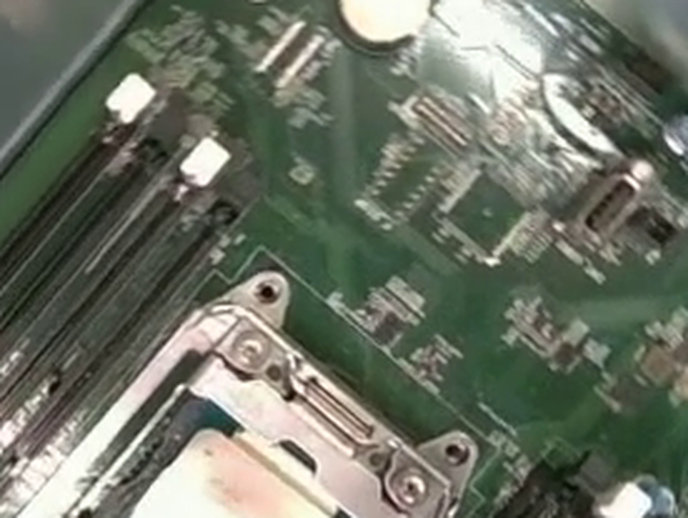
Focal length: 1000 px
depth of the spot at column 1, row 193
In centimeters, please. Answer in JSON.
Answer:
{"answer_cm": 21.5}
what depth is the spot at column 576, row 171 at
In centimeters, please. Answer in JSON.
Answer:
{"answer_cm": 23.5}
Could you check if the spot at column 669, row 261 is closer to the camera than 10 cm? Answer in JSON.
Answer:
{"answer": false}
From the camera, how far is the spot at column 178, row 211? In centimeters, please. Answer in JSON.
Answer:
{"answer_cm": 21.8}
